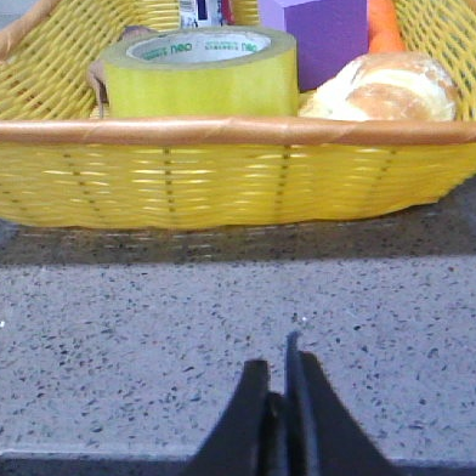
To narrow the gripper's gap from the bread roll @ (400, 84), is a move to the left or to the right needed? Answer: right
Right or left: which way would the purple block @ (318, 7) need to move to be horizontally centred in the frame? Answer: left
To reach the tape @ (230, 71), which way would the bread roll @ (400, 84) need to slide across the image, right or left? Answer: left
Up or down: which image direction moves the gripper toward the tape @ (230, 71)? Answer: up
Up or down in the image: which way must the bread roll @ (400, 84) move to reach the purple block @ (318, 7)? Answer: up
